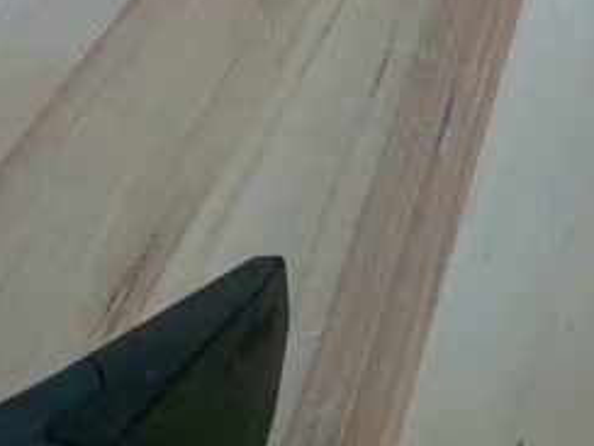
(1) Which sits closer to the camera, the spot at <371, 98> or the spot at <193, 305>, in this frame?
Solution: The spot at <193, 305>.
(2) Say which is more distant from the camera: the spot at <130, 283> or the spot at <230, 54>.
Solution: The spot at <230, 54>.
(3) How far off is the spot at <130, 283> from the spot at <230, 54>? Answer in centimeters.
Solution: Roughly 6.3 centimeters.
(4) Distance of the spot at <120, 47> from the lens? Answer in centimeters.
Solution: Roughly 19.0 centimeters.
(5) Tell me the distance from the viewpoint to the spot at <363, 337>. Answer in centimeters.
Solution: Roughly 16.4 centimeters.
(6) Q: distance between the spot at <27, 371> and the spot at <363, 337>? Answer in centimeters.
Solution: Roughly 6.2 centimeters.
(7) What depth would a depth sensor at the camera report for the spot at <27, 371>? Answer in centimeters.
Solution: Roughly 15.1 centimeters.
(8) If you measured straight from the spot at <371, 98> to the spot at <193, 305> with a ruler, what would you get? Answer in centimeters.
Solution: Roughly 11.4 centimeters.
